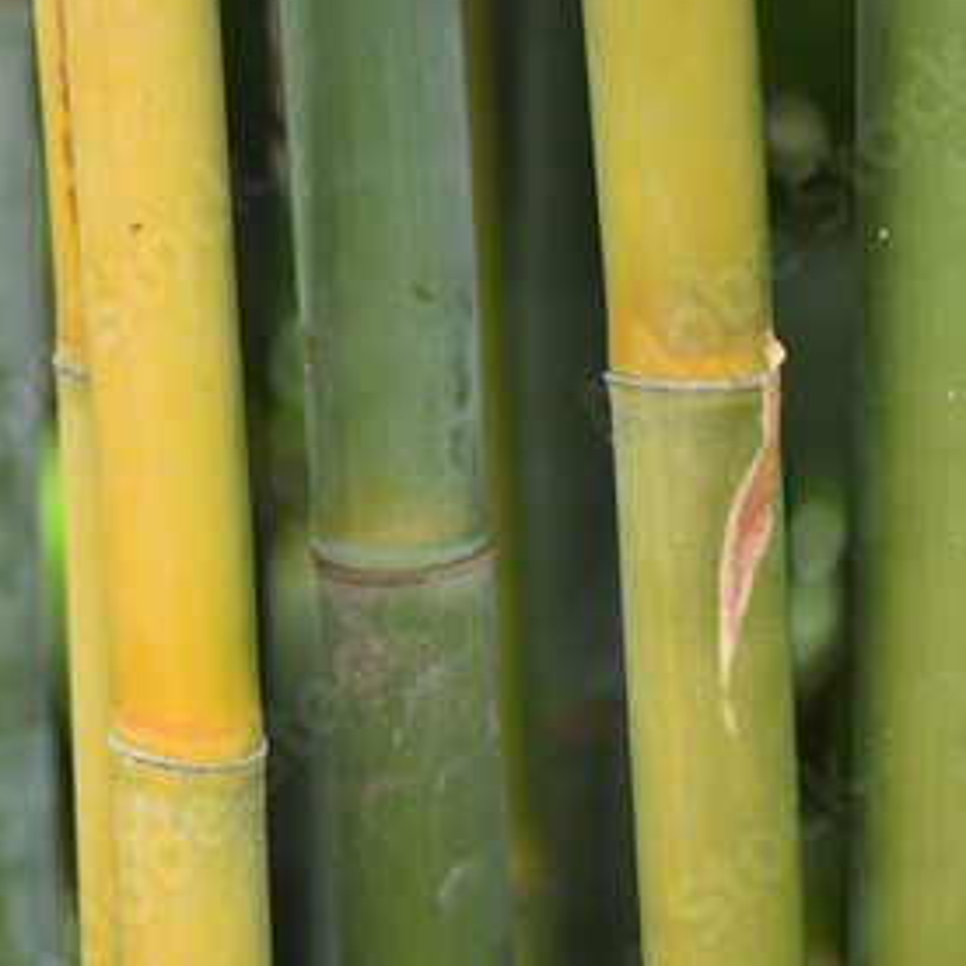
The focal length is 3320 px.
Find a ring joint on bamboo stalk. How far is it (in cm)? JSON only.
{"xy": [404, 572], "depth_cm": 94.5}
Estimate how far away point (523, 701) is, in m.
1.100
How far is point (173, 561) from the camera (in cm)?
89.3
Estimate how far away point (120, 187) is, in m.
0.886
